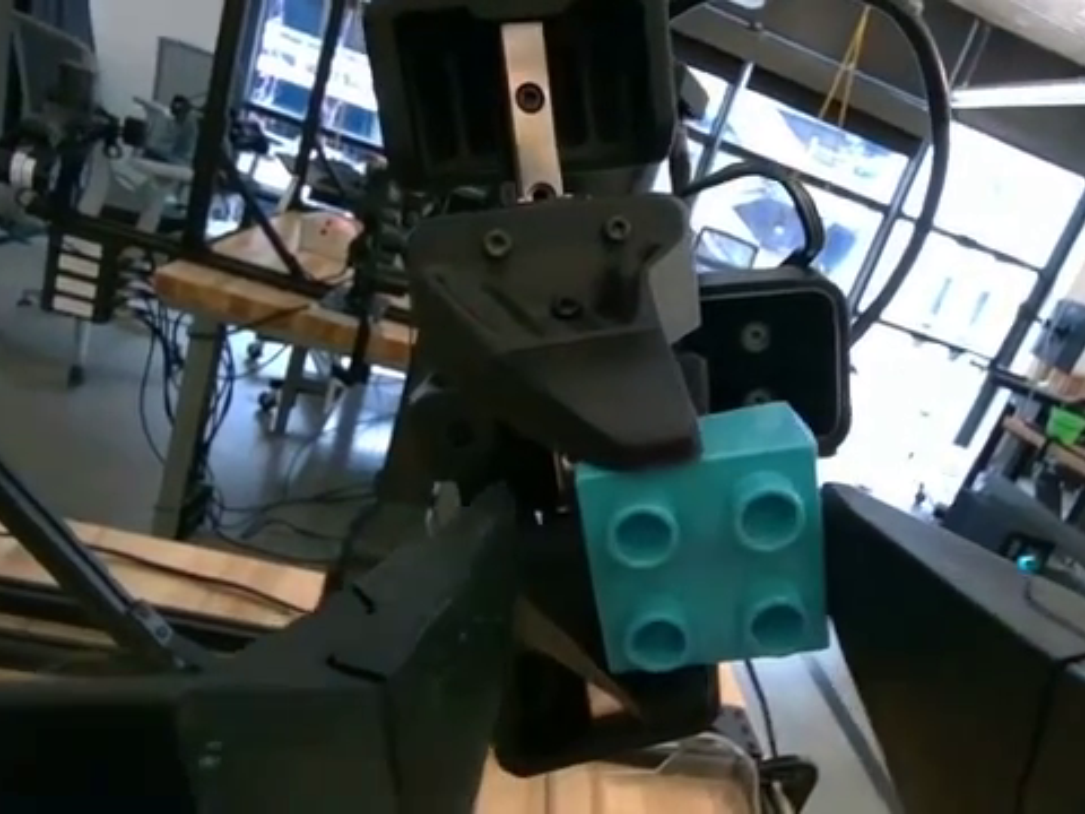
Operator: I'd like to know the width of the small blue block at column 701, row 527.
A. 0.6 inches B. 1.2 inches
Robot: B.
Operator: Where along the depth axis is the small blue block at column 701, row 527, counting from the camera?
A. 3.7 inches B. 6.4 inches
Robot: A.
